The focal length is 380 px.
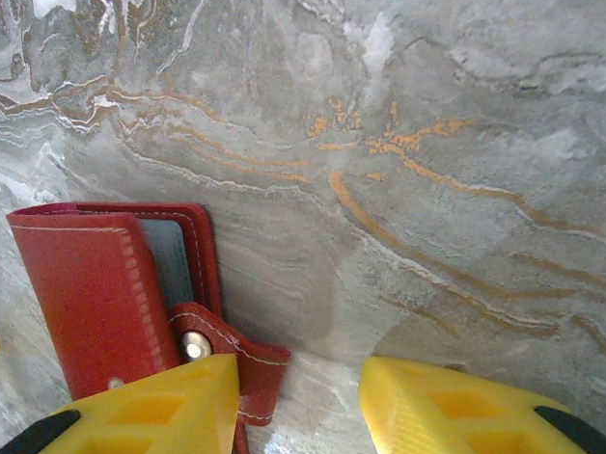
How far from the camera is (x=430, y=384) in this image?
0.072 m

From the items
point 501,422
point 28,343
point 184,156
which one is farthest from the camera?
point 28,343

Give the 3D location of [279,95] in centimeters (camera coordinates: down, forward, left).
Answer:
(-2.9, 8.4, 0.5)

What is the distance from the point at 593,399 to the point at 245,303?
8.0 cm

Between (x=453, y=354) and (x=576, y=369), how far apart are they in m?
0.022

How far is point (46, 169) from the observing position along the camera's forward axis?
0.450 feet

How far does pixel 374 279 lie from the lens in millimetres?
84

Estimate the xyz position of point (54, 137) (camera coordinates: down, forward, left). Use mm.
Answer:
(-31, 130, 86)

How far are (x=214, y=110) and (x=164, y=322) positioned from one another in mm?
56

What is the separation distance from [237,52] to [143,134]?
0.040m

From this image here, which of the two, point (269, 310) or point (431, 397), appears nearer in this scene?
point (431, 397)

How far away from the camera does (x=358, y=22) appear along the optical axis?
0.072 m

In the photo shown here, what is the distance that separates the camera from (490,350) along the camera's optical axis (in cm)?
7.6

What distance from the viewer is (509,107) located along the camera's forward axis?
6.4 cm

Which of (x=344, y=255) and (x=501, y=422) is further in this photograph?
(x=344, y=255)

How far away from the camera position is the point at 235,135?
0.304ft

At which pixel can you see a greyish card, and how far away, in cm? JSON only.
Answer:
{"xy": [173, 260], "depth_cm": 10.1}

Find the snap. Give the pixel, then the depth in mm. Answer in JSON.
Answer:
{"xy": [194, 345], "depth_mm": 100}

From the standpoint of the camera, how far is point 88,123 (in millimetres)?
119
